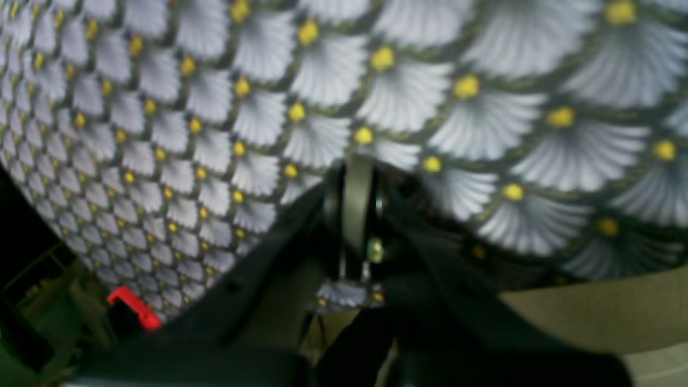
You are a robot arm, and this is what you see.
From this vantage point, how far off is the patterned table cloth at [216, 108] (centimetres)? approximately 12.5cm
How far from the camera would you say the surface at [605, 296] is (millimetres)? approximately 99mm
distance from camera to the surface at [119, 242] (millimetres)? approximately 233mm
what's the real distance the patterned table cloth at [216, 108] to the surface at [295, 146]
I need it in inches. approximately 1.6in
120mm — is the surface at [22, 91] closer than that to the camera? no
